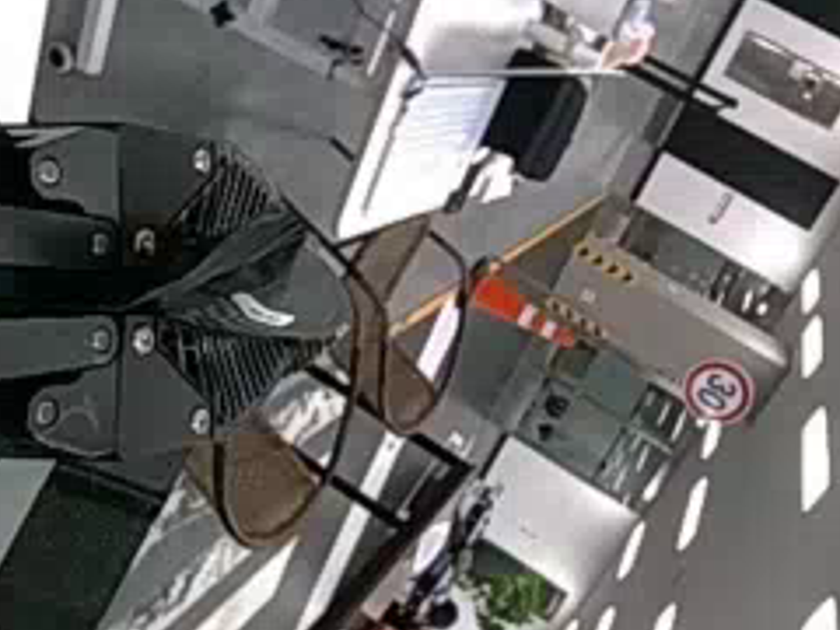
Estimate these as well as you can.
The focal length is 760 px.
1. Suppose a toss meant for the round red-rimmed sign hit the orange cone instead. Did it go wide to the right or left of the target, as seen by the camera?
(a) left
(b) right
a
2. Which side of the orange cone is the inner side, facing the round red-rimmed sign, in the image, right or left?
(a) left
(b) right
b
